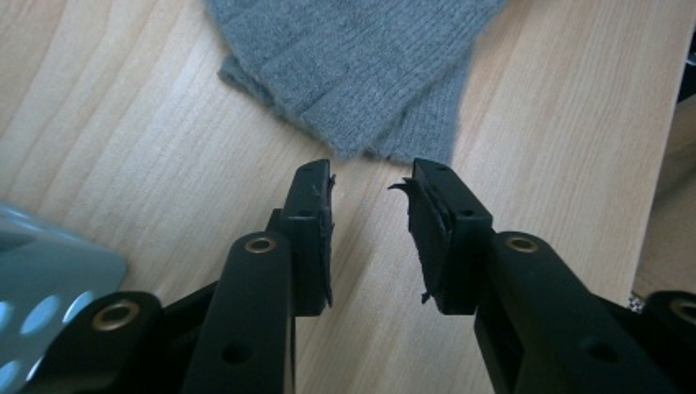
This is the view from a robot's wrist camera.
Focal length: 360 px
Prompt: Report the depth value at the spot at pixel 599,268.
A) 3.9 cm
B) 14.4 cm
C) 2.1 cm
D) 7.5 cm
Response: B

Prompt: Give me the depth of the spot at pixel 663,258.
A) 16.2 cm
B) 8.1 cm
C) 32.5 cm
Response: A

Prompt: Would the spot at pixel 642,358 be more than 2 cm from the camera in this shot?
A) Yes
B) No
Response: A

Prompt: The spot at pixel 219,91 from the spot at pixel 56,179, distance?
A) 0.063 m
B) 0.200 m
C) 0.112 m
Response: A

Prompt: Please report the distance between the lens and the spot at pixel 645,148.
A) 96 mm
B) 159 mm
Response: B

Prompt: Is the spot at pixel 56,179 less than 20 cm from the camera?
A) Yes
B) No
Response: A

